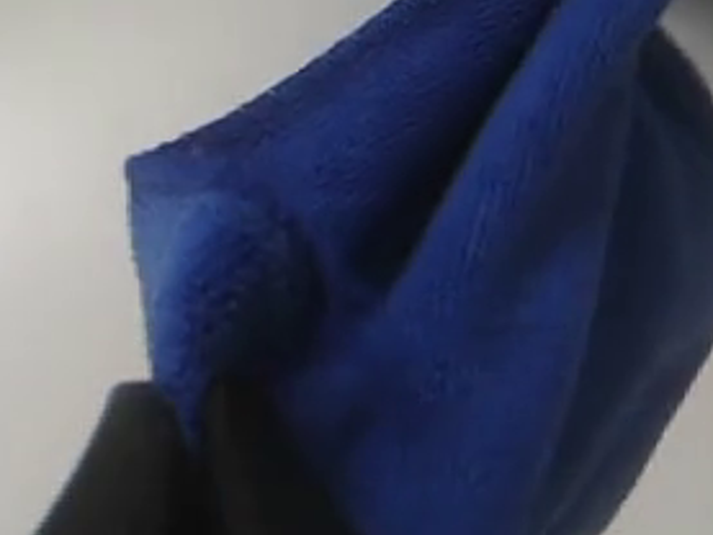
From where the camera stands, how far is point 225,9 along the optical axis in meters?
0.402

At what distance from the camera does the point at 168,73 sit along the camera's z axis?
419mm

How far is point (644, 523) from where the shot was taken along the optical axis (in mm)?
393

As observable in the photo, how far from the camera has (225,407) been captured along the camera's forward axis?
109mm

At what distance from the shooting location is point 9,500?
0.517 metres

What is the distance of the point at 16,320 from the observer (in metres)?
0.484

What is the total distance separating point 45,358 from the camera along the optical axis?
0.484 metres

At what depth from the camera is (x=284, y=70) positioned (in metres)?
0.400

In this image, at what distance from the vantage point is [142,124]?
0.430 metres
